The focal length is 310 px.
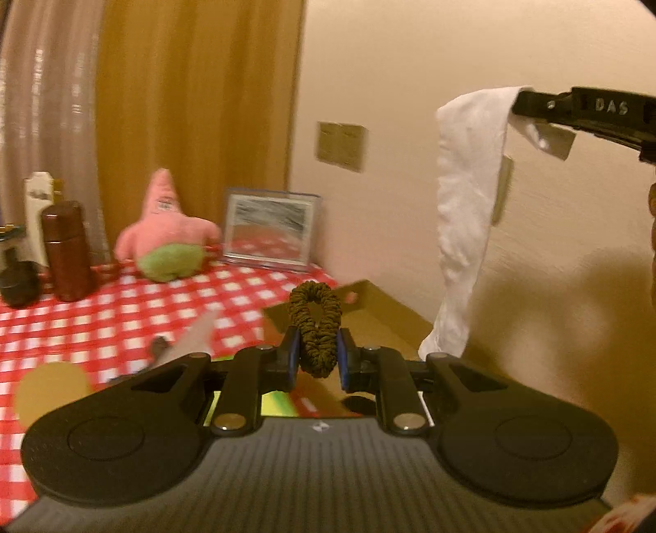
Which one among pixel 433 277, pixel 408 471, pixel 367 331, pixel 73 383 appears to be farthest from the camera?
pixel 367 331

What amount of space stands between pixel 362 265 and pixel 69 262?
2.015 ft

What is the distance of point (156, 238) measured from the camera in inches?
22.13

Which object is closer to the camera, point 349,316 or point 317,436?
point 317,436

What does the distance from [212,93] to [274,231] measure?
0.373 metres

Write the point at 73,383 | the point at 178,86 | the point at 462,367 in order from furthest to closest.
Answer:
the point at 178,86
the point at 73,383
the point at 462,367

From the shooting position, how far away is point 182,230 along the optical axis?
59.7 cm

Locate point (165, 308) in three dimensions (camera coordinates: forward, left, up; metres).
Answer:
(0.525, 0.294, -0.094)

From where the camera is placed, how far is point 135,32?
1.485 ft

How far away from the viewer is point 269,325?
1.406ft

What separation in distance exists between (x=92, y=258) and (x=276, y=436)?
0.805m

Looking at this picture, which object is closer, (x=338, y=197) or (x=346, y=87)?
(x=346, y=87)

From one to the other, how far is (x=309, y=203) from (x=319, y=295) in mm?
538

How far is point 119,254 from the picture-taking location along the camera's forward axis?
0.551 meters

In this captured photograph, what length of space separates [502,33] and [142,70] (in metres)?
0.701

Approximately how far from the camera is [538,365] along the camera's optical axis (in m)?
0.309

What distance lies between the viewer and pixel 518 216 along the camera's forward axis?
321 millimetres

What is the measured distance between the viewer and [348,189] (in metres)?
0.616

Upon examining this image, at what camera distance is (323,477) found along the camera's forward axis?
0.146ft

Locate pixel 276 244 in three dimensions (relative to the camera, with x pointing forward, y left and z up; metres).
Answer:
(0.692, 0.099, 0.033)

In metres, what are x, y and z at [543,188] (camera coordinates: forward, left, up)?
(0.284, -0.263, 0.084)

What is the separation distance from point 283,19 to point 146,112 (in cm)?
42.4

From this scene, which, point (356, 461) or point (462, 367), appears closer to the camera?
point (356, 461)
